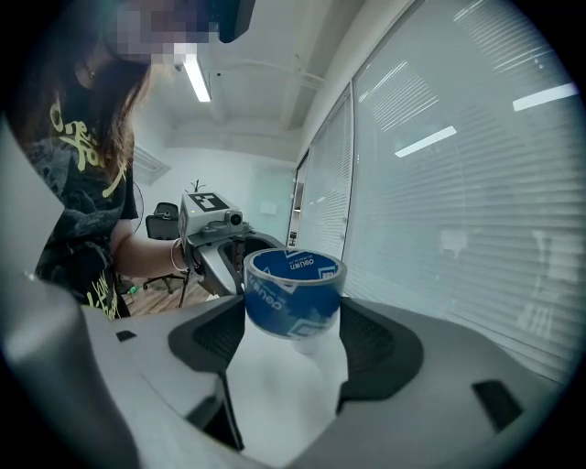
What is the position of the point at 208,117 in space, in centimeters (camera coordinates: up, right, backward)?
(257.9, -194.8, -228.7)

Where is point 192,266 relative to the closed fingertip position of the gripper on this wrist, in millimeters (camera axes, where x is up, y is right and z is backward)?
(7, -129, -51)

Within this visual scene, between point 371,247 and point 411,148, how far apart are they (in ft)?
1.375

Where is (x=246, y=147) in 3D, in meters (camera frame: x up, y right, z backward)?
(1.716, -0.966, -2.465)

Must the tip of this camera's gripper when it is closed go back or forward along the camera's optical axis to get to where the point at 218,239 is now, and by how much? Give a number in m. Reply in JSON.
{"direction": "forward", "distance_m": 0.065}

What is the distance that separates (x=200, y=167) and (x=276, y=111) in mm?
1918

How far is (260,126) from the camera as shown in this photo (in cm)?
250.8

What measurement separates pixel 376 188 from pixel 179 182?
130.28 inches

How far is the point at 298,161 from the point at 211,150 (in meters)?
1.819

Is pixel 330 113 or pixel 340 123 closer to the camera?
pixel 340 123

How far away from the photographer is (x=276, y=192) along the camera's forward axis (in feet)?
8.371

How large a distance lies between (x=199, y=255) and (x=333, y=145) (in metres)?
1.253

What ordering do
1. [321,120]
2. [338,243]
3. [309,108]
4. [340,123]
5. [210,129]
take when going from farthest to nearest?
[210,129]
[309,108]
[321,120]
[340,123]
[338,243]

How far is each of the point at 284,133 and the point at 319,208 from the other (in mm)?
2409

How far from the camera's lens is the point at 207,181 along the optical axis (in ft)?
7.721

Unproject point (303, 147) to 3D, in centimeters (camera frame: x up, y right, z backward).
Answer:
(143.6, 15.5, -212.8)

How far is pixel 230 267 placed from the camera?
0.131m

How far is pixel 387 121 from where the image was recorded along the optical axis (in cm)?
45.7

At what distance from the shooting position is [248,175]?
2.469 meters

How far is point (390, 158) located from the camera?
46.4 cm

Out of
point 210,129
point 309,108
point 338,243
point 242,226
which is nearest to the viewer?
point 242,226

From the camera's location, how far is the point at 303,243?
1491 millimetres

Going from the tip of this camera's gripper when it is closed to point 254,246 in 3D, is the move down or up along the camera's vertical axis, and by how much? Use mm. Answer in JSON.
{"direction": "up", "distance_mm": 29}

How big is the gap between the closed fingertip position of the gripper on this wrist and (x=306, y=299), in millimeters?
34

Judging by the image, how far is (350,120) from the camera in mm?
789

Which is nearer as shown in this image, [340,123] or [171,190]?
[340,123]

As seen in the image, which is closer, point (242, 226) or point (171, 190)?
point (242, 226)
